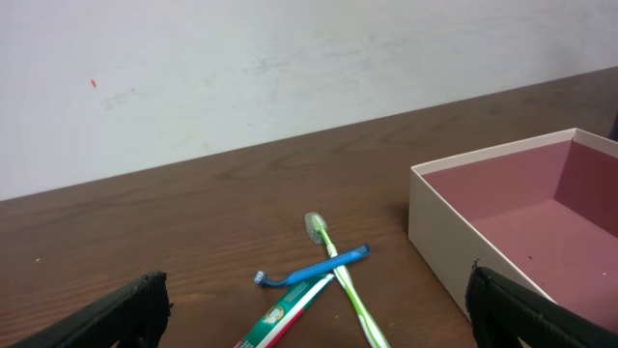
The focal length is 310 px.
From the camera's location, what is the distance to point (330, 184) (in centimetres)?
46.8

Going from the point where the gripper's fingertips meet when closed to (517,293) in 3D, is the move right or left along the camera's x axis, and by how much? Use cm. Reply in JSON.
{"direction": "right", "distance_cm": 4.7}

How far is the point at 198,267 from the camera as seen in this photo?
0.357 m

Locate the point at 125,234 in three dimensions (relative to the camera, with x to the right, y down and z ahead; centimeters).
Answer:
(-25.8, 8.2, 42.9)

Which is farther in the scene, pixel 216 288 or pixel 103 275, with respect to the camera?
pixel 103 275

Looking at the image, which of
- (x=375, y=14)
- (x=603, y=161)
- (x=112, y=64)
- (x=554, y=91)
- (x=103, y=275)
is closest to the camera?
(x=603, y=161)

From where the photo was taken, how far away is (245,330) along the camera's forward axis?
281 mm

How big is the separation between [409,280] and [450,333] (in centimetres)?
5.9

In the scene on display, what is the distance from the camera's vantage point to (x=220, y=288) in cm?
32.6

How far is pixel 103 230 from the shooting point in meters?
0.442

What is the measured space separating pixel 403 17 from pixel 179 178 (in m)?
0.497

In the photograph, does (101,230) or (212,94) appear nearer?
(101,230)

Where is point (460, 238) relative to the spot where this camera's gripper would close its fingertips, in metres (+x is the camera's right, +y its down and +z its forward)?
(0.111, 0.013, 0.136)

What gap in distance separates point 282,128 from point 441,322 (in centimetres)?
45.3

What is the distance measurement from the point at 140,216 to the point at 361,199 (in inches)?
12.83

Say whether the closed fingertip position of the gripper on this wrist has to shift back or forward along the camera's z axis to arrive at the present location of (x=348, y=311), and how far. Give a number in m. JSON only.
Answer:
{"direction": "forward", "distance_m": 0.187}

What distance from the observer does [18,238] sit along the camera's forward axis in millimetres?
454

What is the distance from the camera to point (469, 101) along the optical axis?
26.76 inches

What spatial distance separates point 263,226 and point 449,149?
0.323m

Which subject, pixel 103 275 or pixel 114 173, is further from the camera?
pixel 114 173

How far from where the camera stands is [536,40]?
65.7 centimetres

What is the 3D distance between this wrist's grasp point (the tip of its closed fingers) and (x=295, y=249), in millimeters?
271

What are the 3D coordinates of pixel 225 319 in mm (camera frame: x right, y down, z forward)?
(-81, 136, 293)

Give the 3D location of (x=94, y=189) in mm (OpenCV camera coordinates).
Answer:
(-389, 27, 555)

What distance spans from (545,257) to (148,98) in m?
0.604

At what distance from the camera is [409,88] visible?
0.645 m

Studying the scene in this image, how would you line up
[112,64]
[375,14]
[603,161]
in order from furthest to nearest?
[375,14], [112,64], [603,161]
